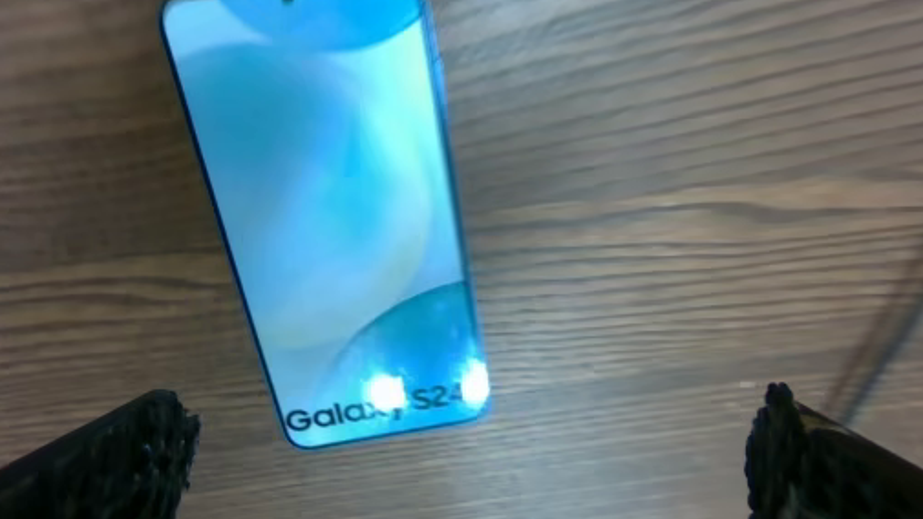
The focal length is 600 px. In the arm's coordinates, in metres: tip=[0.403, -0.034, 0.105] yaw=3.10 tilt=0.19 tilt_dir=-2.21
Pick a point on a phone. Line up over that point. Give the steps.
Phone: at (300, 50)
Spot straight below the gripper: (442, 229)
Gap right in the picture ≈ -0.039 m
Gap up in the picture ≈ 0.055 m
Picture right, in the arm's axes = (cos(yaw), sin(yaw)) = (cos(3.10), sin(3.10)) = (-0.999, 0.042)
Picture up, in the arm's axes = (-sin(yaw), cos(yaw)) = (-0.042, -0.999)
Move = gap right · picture right + gap up · picture up = -0.039 · (-0.999, 0.042) + 0.055 · (-0.042, -0.999) = (0.037, -0.057) m
Target = tip + move = (0.403, -0.034) + (0.037, -0.057) = (0.440, -0.091) m
Distance to move = √(0.037² + (-0.057)²) = 0.068 m
Lined up before moving (within 0.02 m)? 0.068 ≥ 0.02, so no
